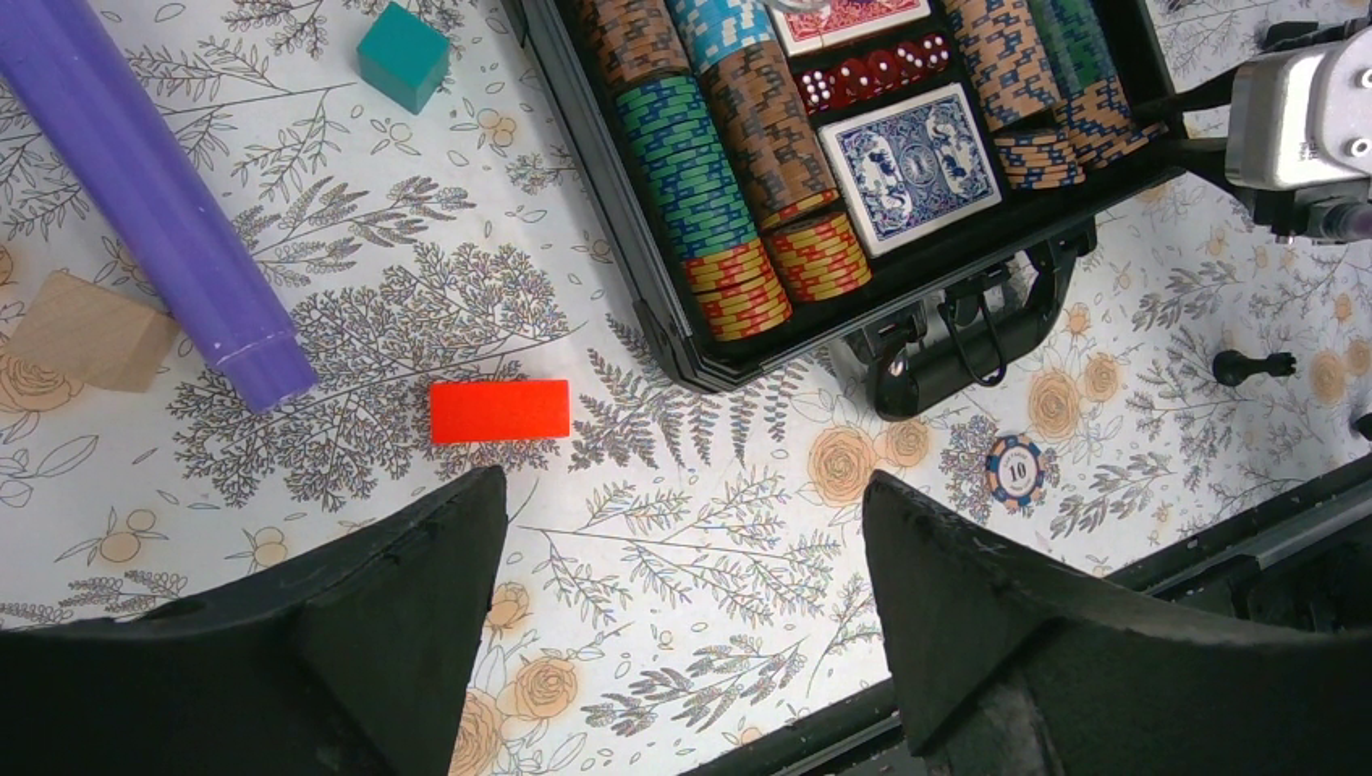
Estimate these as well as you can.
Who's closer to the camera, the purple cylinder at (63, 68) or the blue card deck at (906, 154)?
The purple cylinder.

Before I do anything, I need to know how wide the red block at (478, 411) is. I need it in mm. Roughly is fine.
24 millimeters.

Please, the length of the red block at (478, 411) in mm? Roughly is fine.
54 millimeters.

